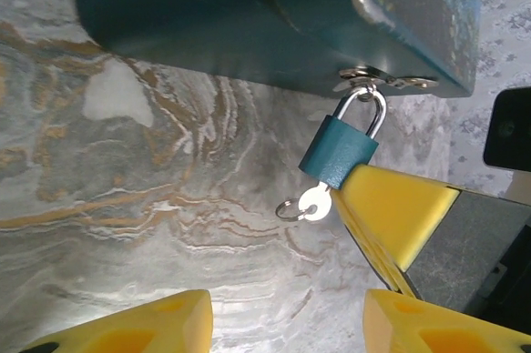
Q: Gripper needs to go left or right to reach the small silver key at <316, 202>?
A: right
Q: fingertips—the teal padlock at <340, 149> distance, in centimeters?
A: 6.5 cm
Q: Suppose you drive the end effector forward by 13 cm. Would you still come up short of the small silver key at <316, 202>? Write 1 for yes and 0 for no.
A: 0
